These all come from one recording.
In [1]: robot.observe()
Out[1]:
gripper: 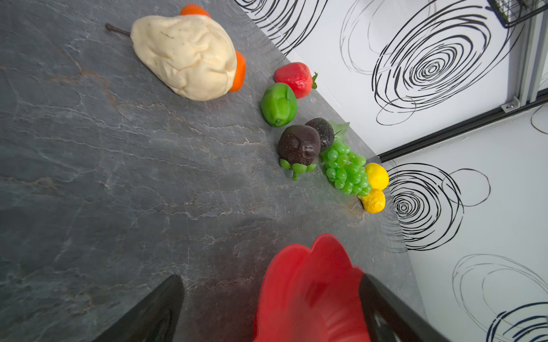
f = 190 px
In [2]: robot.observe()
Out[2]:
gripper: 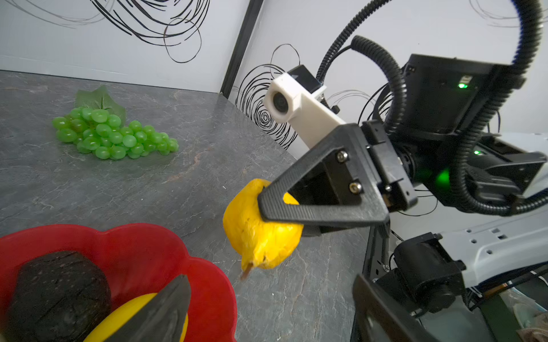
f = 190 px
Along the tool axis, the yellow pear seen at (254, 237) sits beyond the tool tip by 19 mm.
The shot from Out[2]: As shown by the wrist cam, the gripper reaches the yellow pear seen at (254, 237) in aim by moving up.
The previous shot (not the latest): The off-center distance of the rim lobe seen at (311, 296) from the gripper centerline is 50 mm right.
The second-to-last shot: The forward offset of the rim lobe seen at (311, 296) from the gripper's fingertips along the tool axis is 85 mm.
